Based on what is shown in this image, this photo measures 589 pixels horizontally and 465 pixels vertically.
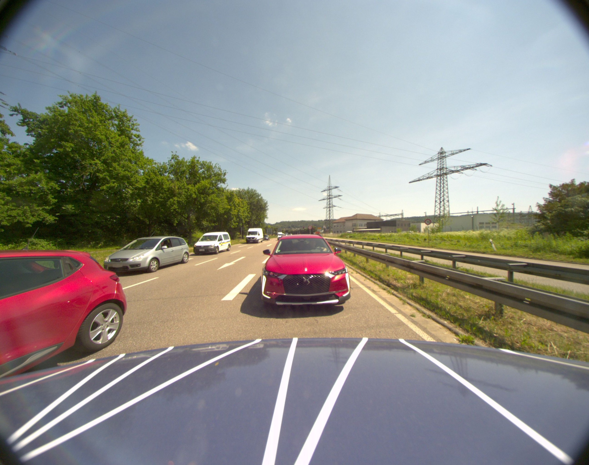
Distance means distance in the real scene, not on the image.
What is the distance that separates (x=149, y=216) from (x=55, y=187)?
1394 centimetres

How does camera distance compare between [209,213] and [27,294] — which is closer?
[27,294]

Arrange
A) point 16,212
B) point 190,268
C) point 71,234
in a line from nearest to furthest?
point 190,268
point 16,212
point 71,234

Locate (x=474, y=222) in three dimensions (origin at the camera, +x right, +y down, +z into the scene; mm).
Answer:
(28438, -1973, 32885)

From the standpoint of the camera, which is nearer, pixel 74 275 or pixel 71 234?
pixel 74 275

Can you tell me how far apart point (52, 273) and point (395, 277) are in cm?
750

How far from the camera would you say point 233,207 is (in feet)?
106

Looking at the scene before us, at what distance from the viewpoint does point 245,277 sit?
8.09 metres

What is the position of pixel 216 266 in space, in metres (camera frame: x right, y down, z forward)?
(-4.10, 1.68, 10.78)

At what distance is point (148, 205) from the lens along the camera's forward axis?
23.1 m

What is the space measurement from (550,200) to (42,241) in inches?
1882

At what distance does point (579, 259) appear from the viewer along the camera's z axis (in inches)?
467

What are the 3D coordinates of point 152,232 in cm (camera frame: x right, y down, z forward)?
(-2398, -39, 3472)

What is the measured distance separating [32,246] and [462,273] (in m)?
26.8

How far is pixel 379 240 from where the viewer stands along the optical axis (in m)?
39.3

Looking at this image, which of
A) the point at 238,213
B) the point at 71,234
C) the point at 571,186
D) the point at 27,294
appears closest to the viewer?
the point at 27,294

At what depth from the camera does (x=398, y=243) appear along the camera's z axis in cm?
3151

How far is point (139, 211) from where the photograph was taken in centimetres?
2836

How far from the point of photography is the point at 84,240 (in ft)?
62.1

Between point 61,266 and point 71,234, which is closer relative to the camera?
point 61,266

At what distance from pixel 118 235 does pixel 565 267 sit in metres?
40.2

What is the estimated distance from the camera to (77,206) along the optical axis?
59.0ft

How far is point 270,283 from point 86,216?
23.8 metres
